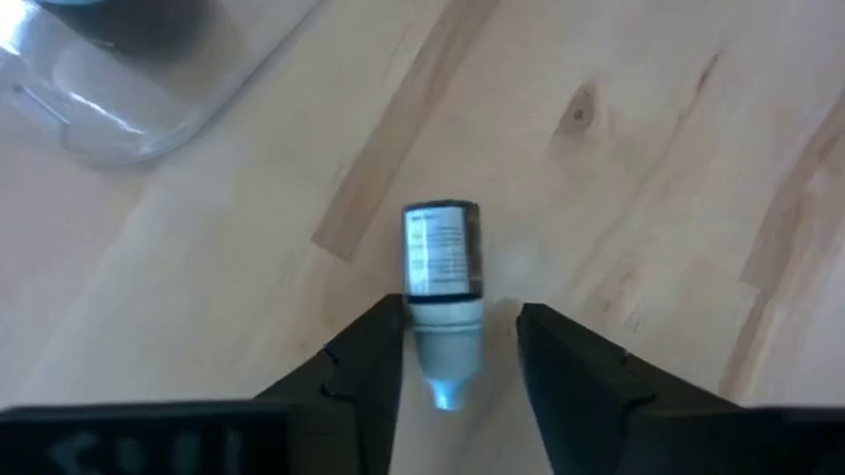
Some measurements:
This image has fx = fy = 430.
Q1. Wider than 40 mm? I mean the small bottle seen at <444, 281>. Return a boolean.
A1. false

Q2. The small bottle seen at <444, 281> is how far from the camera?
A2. 9.7 cm

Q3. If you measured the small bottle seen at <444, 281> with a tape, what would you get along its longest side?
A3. 5.1 cm

